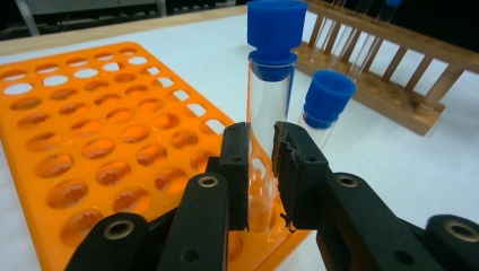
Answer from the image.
Was the camera aimed too far left to have the wooden rack located at (415, 110) centred? Return JSON.
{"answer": "yes"}
Swinging the camera right or left would put the blue cap located at (331, 89) closer to the centre of view. Which is it? Return JSON.
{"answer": "right"}
For a narrow frame that holds only half the photo, right or left, which half should go in so the blue cap located at (331, 89) is excluded? Return JSON.
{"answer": "left"}
With y measured upward from the image's bottom edge, which of the test tube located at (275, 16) or the blue cap located at (331, 89) comes first when sorting by y ascending? Return JSON.
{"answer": "the blue cap"}
Moving sideways at a steady speed, the wooden rack located at (415, 110) would exit the picture quickest by heading which way, right or left? Return JSON.
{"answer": "right"}
